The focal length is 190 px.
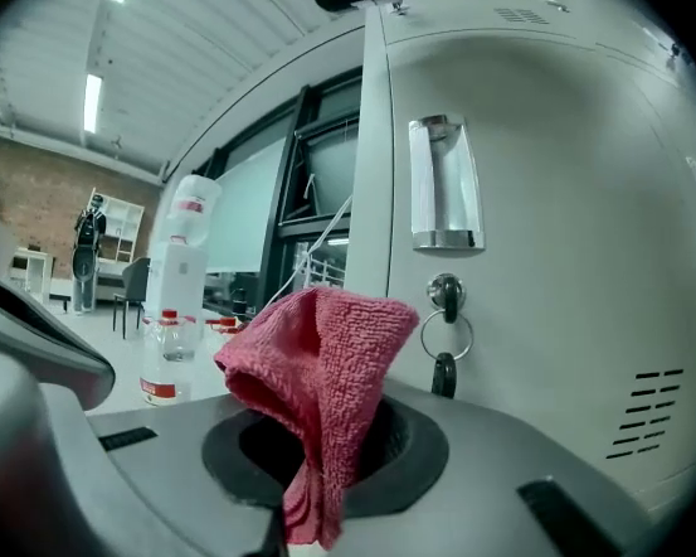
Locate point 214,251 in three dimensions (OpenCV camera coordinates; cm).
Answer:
(-137.6, -28.9, 169.1)

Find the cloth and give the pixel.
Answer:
[321,374]

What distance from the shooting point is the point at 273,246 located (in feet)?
3.876

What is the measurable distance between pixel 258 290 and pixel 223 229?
1017 millimetres

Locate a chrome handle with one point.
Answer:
[443,182]

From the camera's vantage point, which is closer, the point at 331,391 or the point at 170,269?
the point at 331,391

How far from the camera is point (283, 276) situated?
1.264 metres

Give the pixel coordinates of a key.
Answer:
[444, 377]

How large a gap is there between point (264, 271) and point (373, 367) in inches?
48.48

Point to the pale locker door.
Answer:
[558, 280]

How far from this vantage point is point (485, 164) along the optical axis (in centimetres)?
10.4

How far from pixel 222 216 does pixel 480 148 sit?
88.25 inches

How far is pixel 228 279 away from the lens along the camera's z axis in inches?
63.53

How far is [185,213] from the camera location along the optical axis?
0.873 meters

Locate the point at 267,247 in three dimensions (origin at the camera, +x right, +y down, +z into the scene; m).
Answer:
(-0.528, -0.206, 1.176)

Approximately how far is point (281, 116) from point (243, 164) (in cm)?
66.2

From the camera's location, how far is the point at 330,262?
121.7 cm

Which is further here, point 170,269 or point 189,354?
point 170,269

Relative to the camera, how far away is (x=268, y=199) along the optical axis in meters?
1.371

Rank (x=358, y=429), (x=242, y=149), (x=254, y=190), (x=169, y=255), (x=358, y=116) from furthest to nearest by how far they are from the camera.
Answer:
(x=242, y=149)
(x=254, y=190)
(x=358, y=116)
(x=169, y=255)
(x=358, y=429)

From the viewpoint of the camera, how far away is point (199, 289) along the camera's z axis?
939 mm
